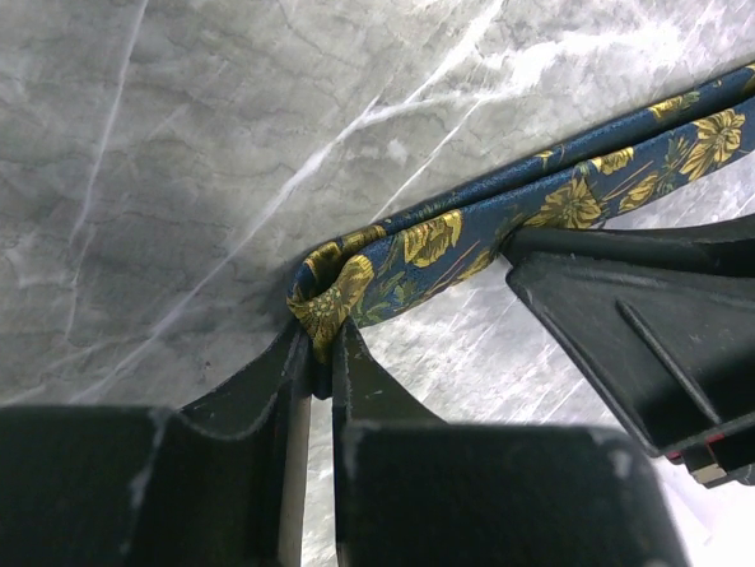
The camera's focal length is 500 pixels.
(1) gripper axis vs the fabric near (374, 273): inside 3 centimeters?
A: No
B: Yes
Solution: B
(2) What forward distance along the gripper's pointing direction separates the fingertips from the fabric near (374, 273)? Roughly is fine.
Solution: 1 centimeter
